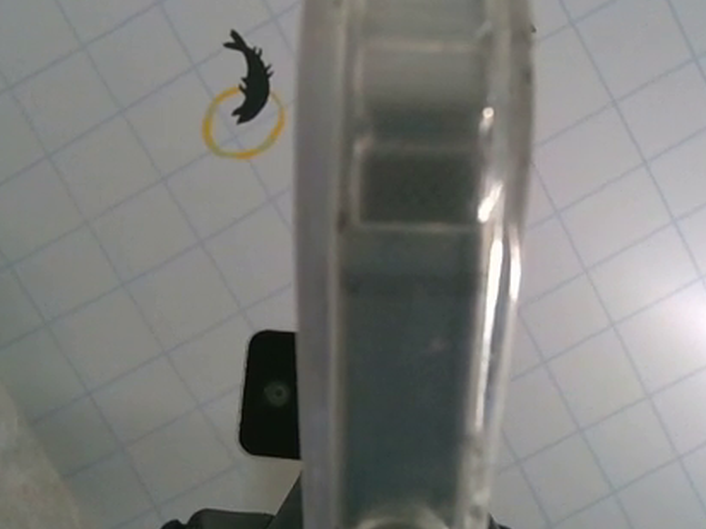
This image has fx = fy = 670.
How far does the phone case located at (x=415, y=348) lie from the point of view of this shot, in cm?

The camera is 5.6 cm from the phone case located at (x=415, y=348).

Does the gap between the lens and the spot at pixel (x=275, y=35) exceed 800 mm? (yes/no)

no

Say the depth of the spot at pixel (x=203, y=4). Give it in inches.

Approximately 24.5 in.

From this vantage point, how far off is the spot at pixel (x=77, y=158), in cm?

About 64.2 cm.

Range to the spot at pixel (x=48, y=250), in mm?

Approximately 654 mm.

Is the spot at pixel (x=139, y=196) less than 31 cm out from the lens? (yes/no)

no

